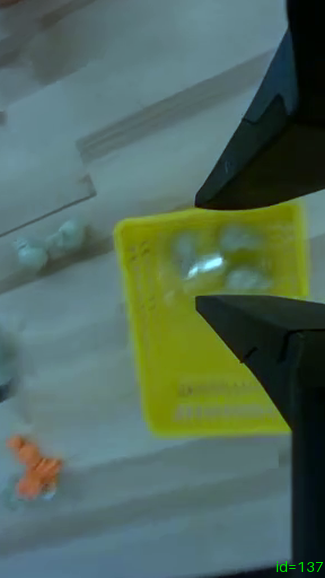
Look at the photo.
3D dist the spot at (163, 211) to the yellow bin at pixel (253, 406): 0.157 metres
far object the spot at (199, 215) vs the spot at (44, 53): The spot at (44, 53)
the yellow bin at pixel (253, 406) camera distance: 0.267 metres
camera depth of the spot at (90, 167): 0.275 metres
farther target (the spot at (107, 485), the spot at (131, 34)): The spot at (107, 485)
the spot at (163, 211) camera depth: 0.276 metres
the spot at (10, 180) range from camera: 0.285 metres
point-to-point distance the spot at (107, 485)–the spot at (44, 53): 0.366 metres
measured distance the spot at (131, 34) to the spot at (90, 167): 0.095 metres
